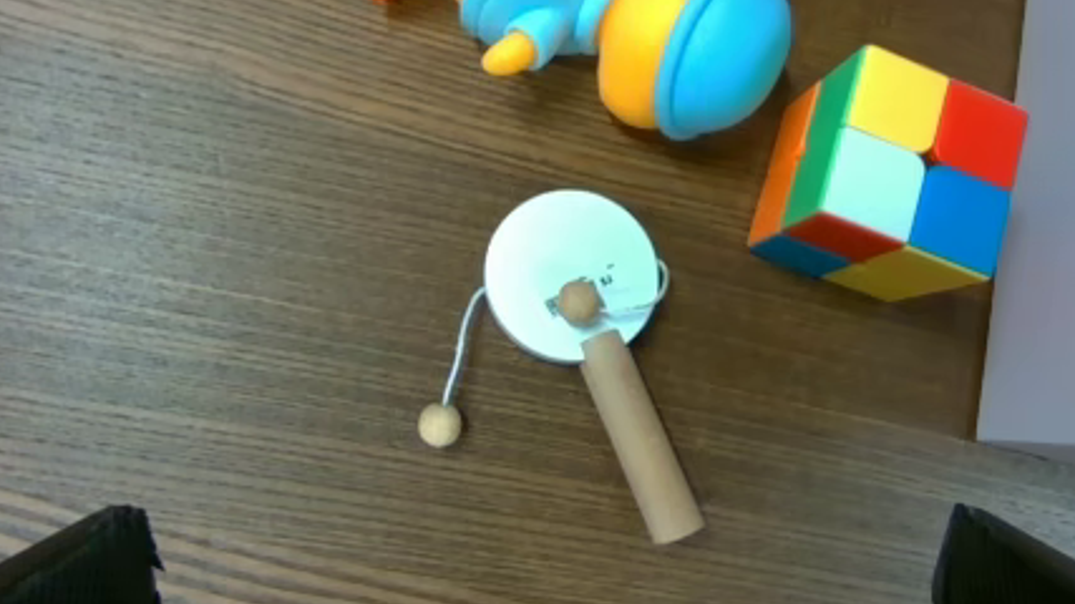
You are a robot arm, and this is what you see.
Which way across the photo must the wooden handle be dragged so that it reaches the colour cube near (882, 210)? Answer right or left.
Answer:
right
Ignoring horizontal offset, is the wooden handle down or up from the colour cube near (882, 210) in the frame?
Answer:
down
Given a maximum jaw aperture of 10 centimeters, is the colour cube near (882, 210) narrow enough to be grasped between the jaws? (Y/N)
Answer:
Y
